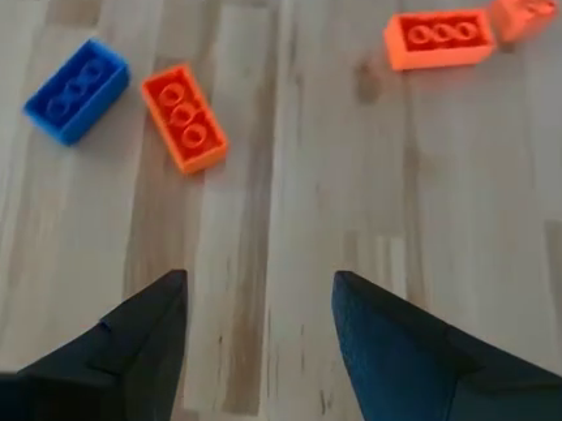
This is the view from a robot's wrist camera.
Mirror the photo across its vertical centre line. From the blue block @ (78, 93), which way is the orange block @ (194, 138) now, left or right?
left
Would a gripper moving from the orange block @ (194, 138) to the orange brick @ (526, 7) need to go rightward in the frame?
yes
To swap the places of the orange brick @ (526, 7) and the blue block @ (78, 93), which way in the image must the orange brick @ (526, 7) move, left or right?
left
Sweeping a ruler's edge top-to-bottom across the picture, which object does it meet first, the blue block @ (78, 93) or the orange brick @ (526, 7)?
the orange brick
